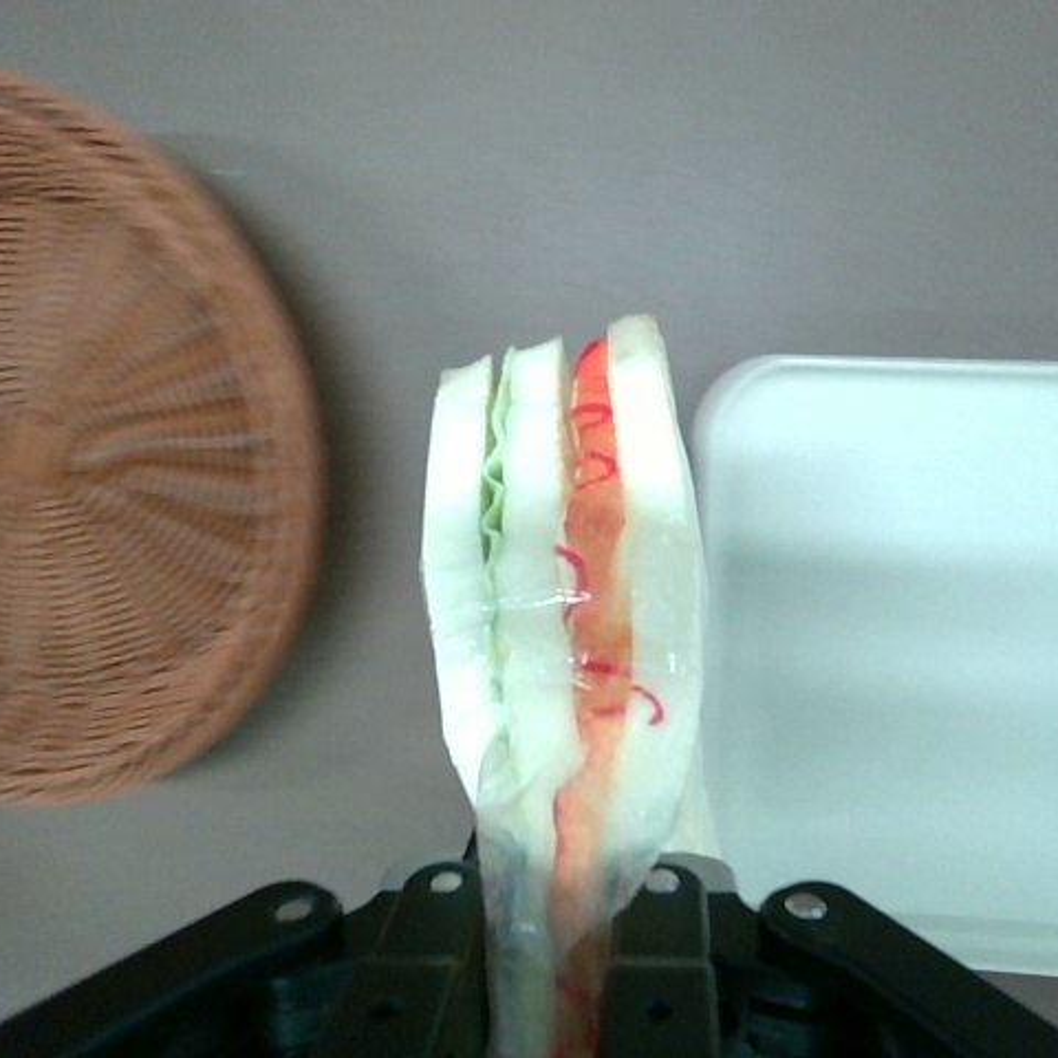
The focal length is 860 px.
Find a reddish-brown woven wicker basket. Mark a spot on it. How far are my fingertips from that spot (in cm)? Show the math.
Where the fingertips would meet: at (577, 814), depth ≈ 16.3 cm
Reddish-brown woven wicker basket: at (128, 446), depth ≈ 37.0 cm
Ahead = object depth − fingertip depth = 37.0 − 16.3 = 20.7 cm
Right of the fingertips ≈ -21.1 cm
Down from the fingertips ≈ -9.3 cm
Distance = √(ahead² + right² + down²) = √(20.7² + (-21.1)² + (-9.3)²) = 31.0 cm
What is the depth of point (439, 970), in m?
0.092
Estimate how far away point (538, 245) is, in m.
0.355
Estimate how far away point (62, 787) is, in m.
0.359
